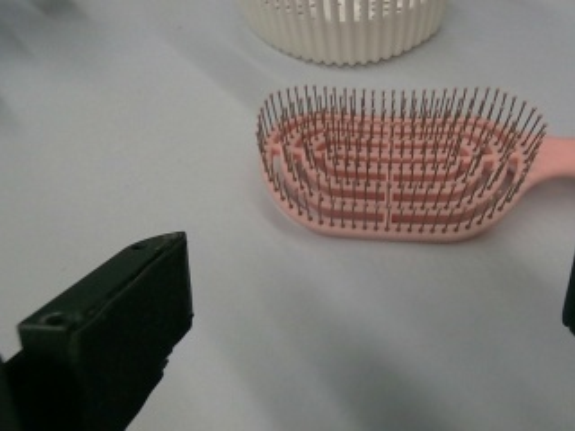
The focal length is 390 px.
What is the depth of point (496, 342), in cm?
14.7
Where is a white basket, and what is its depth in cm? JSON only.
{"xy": [333, 31], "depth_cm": 21.3}
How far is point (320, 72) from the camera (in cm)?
23.5
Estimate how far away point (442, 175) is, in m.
0.174
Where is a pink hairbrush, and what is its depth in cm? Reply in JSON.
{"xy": [394, 166], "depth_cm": 18.1}
